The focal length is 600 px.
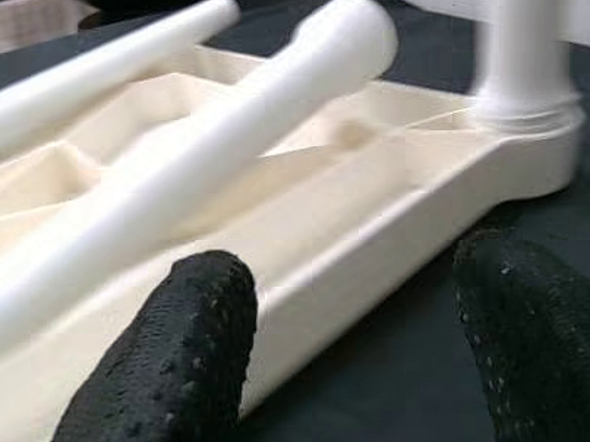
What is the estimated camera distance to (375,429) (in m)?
0.193

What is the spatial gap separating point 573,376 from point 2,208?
1.019ft

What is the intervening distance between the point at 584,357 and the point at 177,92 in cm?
37.5

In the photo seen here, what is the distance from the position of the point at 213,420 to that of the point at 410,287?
0.183 metres

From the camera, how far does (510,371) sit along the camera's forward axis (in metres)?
0.082

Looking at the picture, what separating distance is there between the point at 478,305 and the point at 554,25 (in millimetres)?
221

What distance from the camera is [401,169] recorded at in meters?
0.290

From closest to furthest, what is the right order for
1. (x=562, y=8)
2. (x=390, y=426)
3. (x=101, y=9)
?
(x=390, y=426) < (x=562, y=8) < (x=101, y=9)

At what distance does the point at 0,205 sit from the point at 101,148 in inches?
3.02

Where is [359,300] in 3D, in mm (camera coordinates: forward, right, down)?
(226, 25, 31)

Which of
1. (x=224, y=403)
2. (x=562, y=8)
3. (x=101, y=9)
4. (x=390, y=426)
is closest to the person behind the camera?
(x=224, y=403)

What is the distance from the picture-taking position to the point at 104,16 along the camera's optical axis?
2.909ft

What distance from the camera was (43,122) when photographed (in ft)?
1.183

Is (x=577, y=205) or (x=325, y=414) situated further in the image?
(x=577, y=205)

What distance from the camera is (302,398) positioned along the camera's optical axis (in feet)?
0.677

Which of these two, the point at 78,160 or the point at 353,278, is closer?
the point at 353,278

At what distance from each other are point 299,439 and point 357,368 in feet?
0.114

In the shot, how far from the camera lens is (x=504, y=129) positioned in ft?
0.930

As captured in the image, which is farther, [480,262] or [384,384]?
[384,384]

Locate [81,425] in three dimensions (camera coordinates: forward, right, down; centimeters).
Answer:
(6.3, -2.2, 2.1)

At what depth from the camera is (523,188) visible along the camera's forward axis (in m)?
0.287

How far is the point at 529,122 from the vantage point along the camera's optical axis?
0.279 meters

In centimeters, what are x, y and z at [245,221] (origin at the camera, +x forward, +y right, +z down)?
(23.6, -1.9, 0.1)
